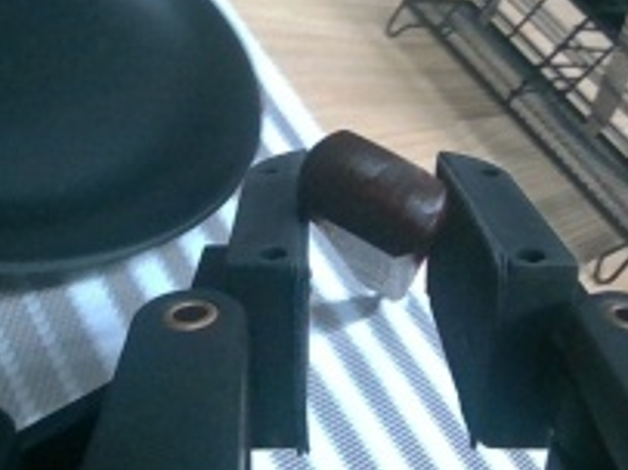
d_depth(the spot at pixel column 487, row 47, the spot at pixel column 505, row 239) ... 41.7 centimeters.
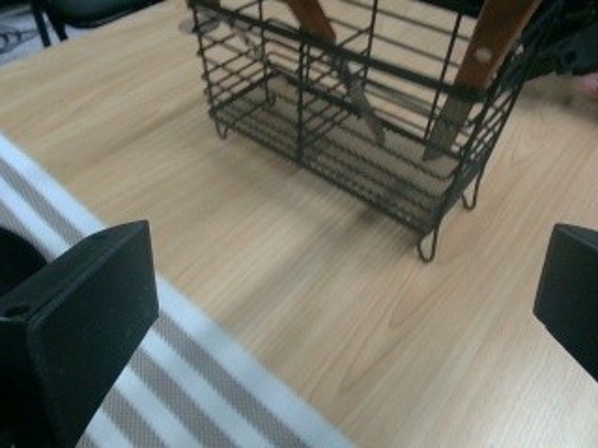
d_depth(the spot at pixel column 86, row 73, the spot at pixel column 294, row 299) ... 16.9 centimeters.
